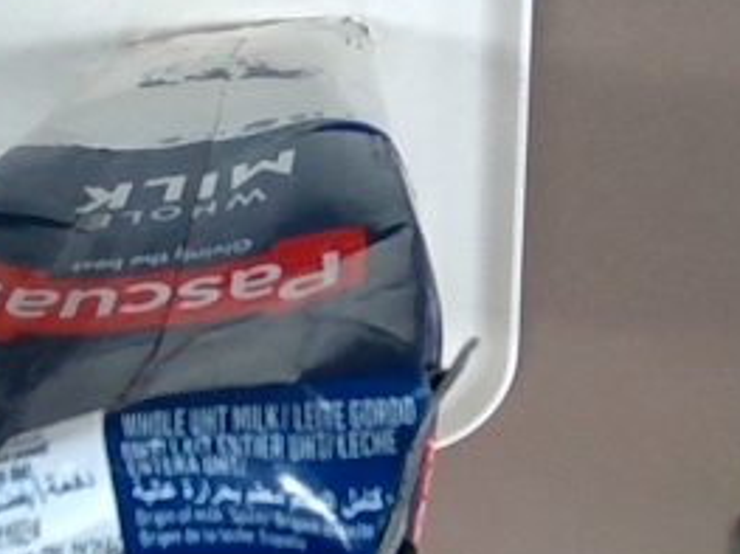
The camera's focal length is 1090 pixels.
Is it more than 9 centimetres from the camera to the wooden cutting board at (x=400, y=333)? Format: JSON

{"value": null}

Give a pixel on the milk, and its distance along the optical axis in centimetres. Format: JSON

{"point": [153, 361], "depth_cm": 11.4}

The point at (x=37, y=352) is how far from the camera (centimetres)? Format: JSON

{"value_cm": 11.9}

